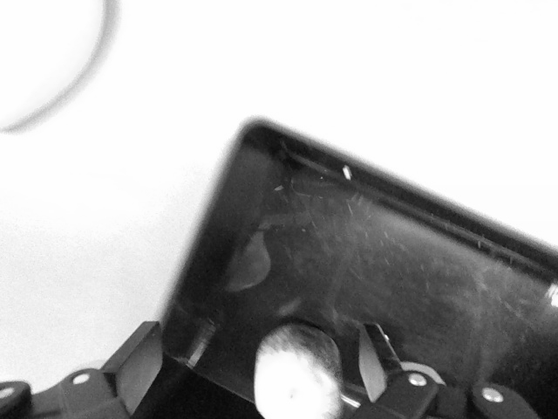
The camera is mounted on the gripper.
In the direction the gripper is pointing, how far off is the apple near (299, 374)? 5.9 centimetres.
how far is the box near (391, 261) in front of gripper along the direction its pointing 11.7 centimetres.
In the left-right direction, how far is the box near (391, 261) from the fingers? 10.1 centimetres right.
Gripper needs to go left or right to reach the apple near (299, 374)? Right.
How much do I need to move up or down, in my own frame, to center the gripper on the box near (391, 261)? 1.2 centimetres up.
